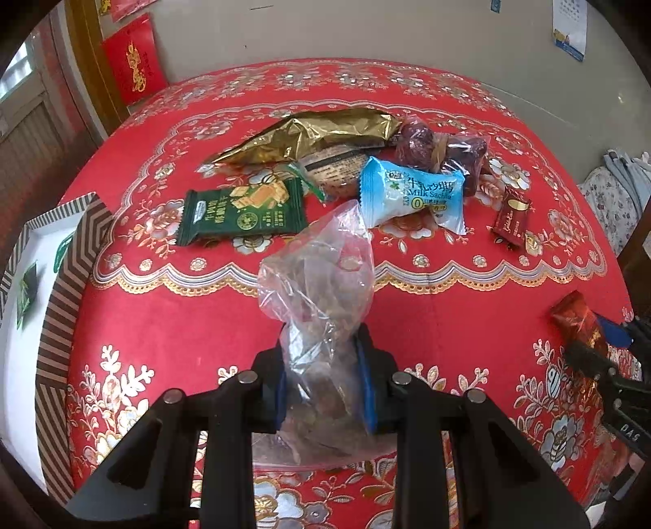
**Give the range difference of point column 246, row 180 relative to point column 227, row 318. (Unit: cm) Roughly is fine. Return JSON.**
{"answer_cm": 6}

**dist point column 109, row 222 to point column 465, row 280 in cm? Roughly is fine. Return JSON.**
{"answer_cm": 33}

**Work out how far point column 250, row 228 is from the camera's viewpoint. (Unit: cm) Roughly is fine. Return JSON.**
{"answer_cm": 16}

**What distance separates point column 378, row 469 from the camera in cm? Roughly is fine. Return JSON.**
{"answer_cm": 10}

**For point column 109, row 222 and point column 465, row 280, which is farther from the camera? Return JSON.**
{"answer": "point column 109, row 222"}

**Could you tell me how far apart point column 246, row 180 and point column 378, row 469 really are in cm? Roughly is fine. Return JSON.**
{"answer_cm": 23}

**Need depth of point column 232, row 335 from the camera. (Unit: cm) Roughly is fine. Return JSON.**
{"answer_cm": 14}

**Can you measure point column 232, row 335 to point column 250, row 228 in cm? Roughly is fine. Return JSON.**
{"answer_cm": 7}

